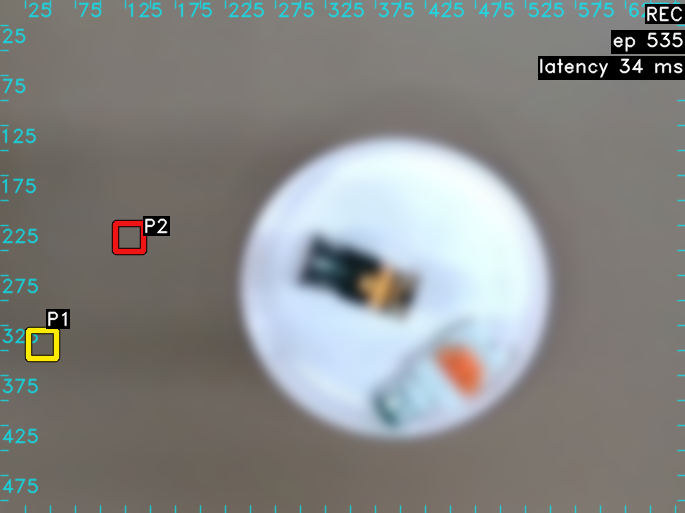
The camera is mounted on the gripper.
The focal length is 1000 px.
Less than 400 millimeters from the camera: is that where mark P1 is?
no
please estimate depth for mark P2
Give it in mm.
622 millimeters
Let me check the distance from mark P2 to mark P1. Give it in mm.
94 millimeters
